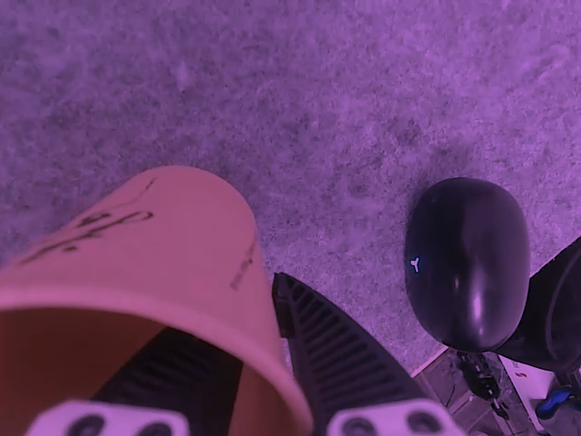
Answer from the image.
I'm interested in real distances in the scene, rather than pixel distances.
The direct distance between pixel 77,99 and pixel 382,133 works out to 0.12 m.
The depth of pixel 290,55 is 0.16 m.
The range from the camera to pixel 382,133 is 0.18 m.
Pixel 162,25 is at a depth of 0.15 m.
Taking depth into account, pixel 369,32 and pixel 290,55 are 0.04 m apart.
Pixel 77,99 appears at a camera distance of 0.14 m.
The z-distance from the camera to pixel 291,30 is 0.16 m.
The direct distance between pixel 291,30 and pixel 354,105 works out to 0.04 m.
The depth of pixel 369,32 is 0.18 m.
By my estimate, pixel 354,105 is 0.18 m from the camera.
